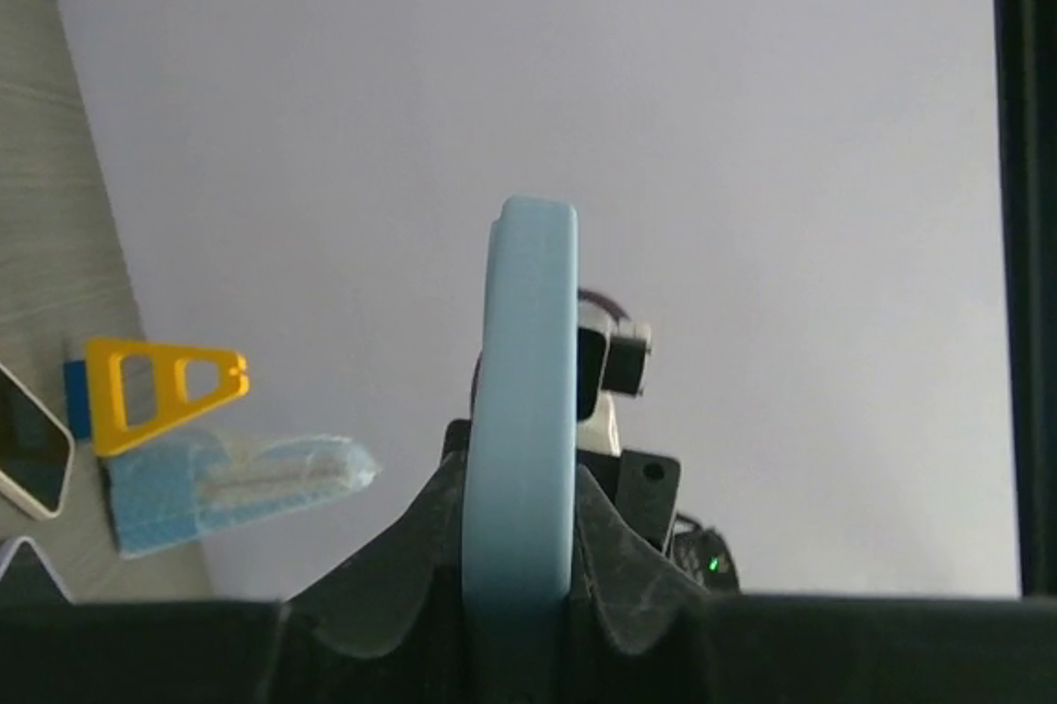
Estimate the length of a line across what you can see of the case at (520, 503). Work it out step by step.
Real size ≈ 1.3 cm
Opposite edges: (464, 501), (573, 505)
Size in pixels = sqrt((573 - 464)^2 + (505 - 501)^2) = 109 px
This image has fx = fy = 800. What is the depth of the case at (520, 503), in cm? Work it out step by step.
Distance from the camera = focal length * real size / size in pixels = 800 * 1.3 / 109 = 9.5 cm
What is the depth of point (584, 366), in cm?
31.4
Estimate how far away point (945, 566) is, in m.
0.966
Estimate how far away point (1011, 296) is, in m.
2.671
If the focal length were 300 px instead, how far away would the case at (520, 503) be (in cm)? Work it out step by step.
Distance from the camera = focal length * real size / size in pixels = 300 * 1.3 / 109 = 3.6 cm
